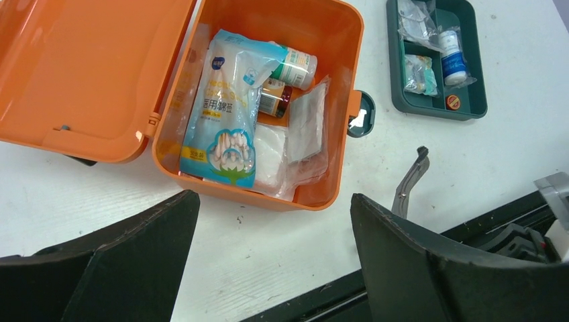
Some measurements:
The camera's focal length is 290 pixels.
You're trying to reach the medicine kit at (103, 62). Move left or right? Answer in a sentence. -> In this image, the medicine kit at (103, 62) sits on the gripper's left.
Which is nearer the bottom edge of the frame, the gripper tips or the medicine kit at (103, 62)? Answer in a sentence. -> The gripper tips are closer to the bottom edge than the medicine kit at (103, 62).
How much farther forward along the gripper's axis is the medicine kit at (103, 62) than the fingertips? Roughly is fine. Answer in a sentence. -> The forward offset of the medicine kit at (103, 62) from the gripper's fingertips along the gripper's pointing direction is 15 cm.
